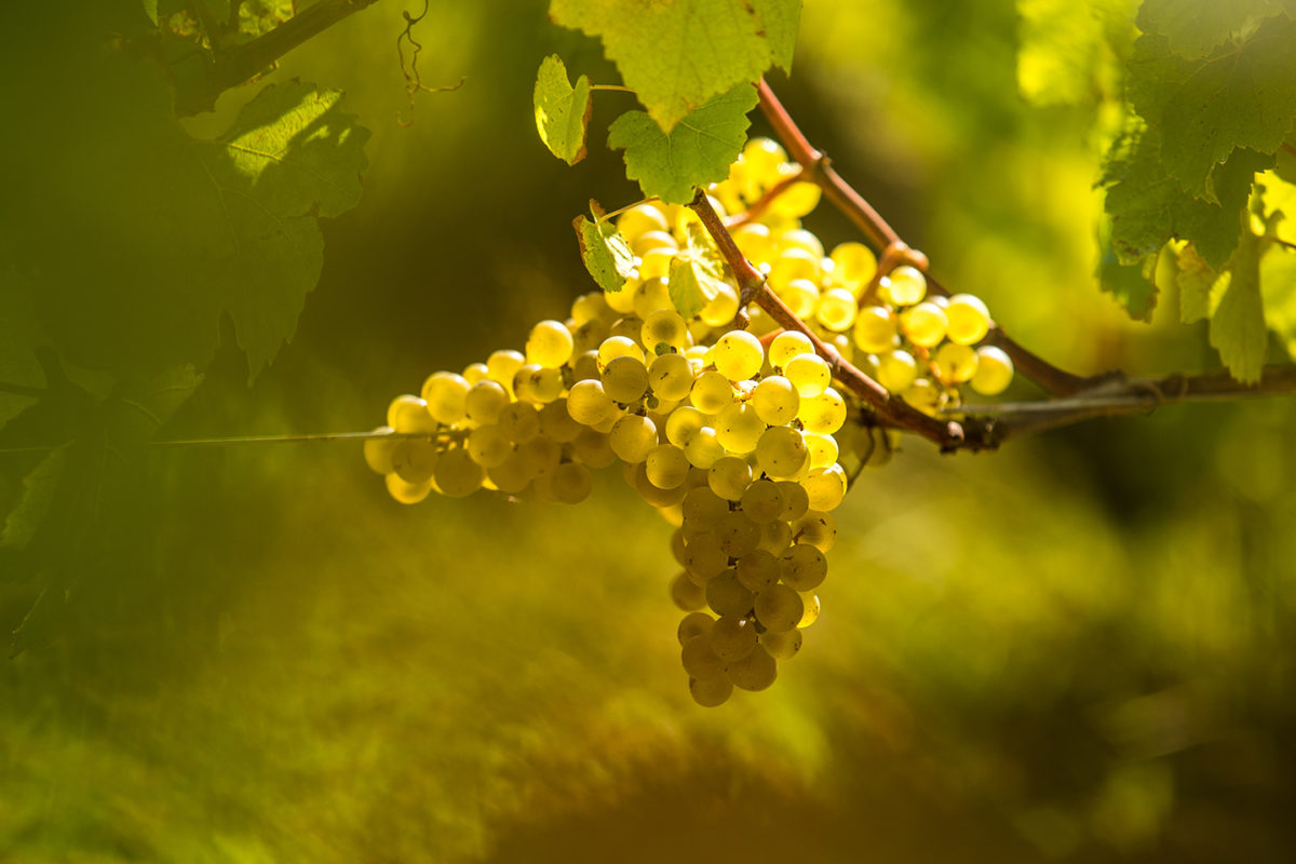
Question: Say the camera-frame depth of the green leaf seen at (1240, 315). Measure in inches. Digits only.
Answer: 14.5

